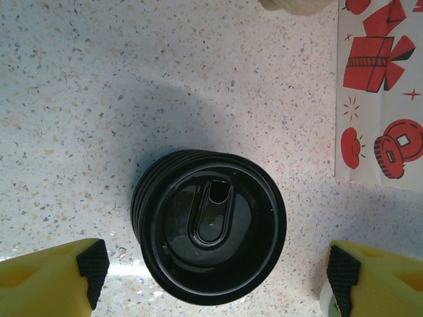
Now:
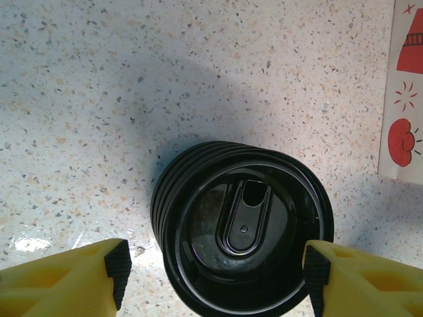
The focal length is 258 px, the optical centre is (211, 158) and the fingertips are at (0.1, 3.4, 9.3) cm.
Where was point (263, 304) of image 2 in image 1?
[230, 286]
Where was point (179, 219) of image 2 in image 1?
[154, 213]
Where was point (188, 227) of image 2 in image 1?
[163, 223]
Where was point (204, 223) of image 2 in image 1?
[177, 219]
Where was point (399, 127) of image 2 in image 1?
[348, 135]
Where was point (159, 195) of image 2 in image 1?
[138, 197]
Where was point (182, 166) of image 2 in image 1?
[157, 170]
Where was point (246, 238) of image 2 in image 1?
[214, 231]
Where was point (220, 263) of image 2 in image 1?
[192, 254]
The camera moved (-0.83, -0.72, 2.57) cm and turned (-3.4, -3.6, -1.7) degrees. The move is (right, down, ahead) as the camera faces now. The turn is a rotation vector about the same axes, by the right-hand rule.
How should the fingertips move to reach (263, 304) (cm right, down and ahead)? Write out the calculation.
Same point in image 1: (230, 286)
Lens distortion: small
With the camera's turn undone = (230, 286) rotated by (3.4, 3.6, 1.7) degrees = (242, 269)
Shift in y = 269 - 304 = -35 px
Pixels from centre = 269 - 158 = 111 px
Depth = (focal length * move down - pixels from centre * move ahead) / shift = (258 * (-0.72) - 111 * 2.57) / (-35) = (-185.76 - 285.27) / (-35) = -471.03 / (-35) = 13.5 cm
Right of the camera ~ 2.7 cm
Down from the camera ~ 7.8 cm
From the fingertips = (right, down, depth) - fingertips = (2.7, 7.8, 13.5) - (0.1, 3.4, 9.3) = (2.6, 4.4, 4.2) cm
Would the fingertips close on that exact spot? no
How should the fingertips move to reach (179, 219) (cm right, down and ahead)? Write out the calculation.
Same point in image 1: (154, 213)
Lens distortion: small
With the camera's turn undone = (154, 213) rotated by (3.4, 3.6, 1.7) degrees = (170, 195)
Shift in y = 195 - 219 = -24 px
Pixels from centre = 195 - 158 = 37 px
Depth = (focal length * move down - pixels from centre * move ahead) / shift = (258 * (-0.72) - 37 * 2.57) / (-24) = (-185.76 - 95.09) / (-24) = -280.85 / (-24) = 11.7 cm
Right of the camera = (x - centre x) * depth / focal length = (179 - 211) * 11.7 / 258 = -1.5 cm
Down from the camera = (y - centre y) * depth / focal length = (219 - 158) * 11.7 / 258 = 2.8 cm
From the fingertips = (right, down, depth) - fingertips = (-1.5, 2.8, 11.7) - (0.1, 3.4, 9.3) = (-1.6, -0.6, 2.4) cm
Would the fingertips close on that exact spot? no
